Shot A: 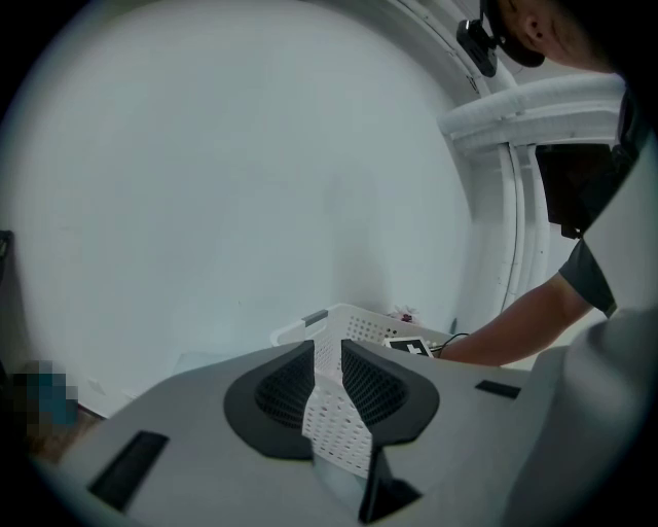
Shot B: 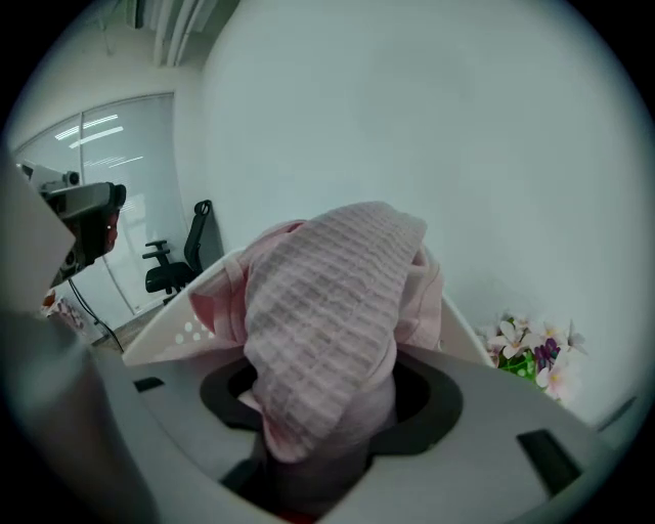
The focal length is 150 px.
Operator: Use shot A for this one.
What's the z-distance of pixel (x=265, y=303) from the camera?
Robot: 42.1 cm
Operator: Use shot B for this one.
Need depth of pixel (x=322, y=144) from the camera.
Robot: 30.0 cm
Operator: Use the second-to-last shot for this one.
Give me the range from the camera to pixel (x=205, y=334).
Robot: 35.7 cm
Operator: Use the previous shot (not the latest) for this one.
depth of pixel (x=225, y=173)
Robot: 32.6 cm
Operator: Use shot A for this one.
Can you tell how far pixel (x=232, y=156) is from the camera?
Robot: 32.3 cm
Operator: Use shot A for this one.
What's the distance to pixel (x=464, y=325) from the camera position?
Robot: 92.3 cm
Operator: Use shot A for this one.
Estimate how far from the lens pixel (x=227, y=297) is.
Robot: 37.5 cm
